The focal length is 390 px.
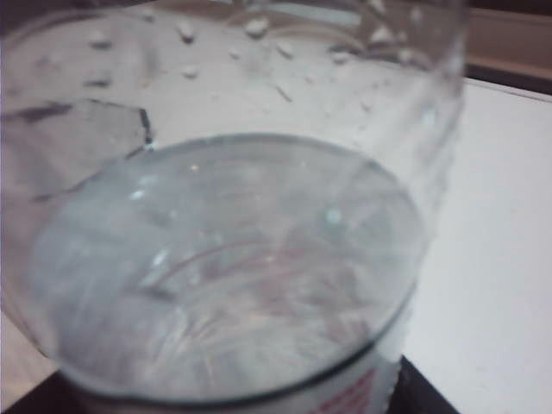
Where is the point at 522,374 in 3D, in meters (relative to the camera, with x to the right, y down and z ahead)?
(0.106, 0.075, 0.173)

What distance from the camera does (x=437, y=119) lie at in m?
0.386

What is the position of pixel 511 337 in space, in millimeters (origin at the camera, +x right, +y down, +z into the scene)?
(110, 63, 188)

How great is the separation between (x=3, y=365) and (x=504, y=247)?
0.907 ft

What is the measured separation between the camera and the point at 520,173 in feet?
0.977

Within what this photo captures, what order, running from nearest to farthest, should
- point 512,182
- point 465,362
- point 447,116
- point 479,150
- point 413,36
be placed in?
1. point 465,362
2. point 512,182
3. point 479,150
4. point 447,116
5. point 413,36

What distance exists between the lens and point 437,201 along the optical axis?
0.278m

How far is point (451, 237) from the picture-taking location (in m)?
0.246

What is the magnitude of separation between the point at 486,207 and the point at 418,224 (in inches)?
1.85

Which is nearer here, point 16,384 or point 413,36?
point 16,384

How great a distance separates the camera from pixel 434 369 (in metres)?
0.177

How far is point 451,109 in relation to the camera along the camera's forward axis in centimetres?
39.9

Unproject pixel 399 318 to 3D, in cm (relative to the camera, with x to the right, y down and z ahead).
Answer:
(6.3, 5.9, 20.7)

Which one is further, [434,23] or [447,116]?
[434,23]

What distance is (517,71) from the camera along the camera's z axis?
0.471 metres

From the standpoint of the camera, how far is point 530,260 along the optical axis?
228 mm

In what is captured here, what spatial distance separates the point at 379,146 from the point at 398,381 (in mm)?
291

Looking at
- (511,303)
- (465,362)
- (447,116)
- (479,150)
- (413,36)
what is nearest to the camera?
(465,362)

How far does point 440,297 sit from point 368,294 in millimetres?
38

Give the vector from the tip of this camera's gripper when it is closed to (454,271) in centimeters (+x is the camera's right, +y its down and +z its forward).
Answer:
(10.7, 0.0, 12.7)

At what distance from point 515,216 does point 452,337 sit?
0.114m

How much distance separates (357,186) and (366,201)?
0.020 metres

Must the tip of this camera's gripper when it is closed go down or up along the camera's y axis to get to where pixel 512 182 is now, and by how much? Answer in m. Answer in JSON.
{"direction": "up", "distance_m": 0.054}

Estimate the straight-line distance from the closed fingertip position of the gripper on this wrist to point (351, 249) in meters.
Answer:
0.165

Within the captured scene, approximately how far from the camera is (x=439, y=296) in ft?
0.688

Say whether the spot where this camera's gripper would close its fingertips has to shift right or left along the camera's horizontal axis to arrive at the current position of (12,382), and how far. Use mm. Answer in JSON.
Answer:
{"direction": "left", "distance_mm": 115}
